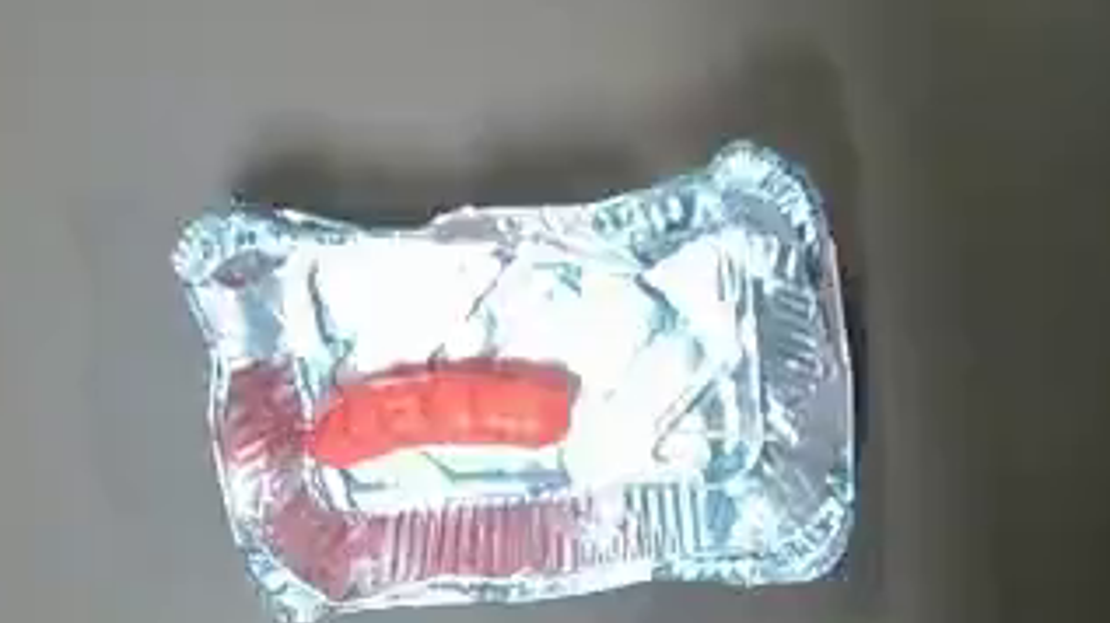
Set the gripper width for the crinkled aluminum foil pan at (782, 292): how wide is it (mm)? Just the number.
141
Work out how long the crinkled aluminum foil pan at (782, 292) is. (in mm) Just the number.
225
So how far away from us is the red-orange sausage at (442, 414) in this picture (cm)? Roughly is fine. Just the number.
51
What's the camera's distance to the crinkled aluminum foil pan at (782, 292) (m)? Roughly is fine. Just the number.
0.48
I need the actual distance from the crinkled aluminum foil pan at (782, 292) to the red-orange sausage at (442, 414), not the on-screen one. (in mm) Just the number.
133
